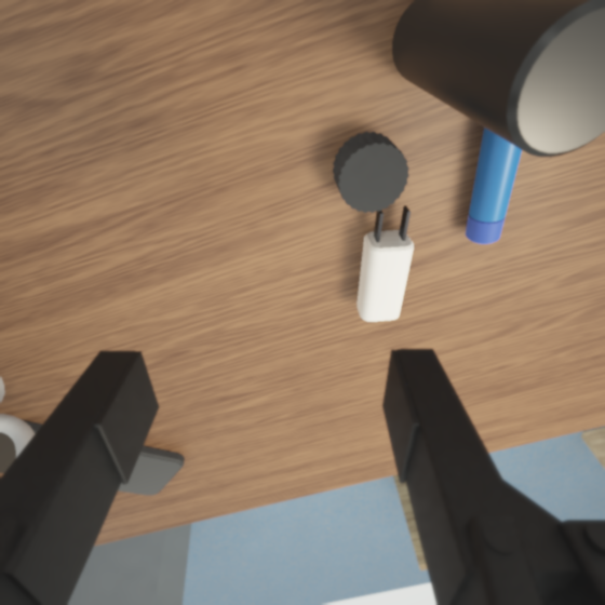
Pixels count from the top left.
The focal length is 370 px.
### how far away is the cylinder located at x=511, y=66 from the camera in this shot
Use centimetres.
7.3

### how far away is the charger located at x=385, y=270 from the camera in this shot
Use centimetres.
18.2

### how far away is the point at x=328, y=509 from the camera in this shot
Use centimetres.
214.5

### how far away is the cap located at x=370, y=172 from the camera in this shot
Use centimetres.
15.2

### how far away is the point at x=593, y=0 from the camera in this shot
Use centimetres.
6.5

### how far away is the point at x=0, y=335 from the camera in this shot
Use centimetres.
20.7

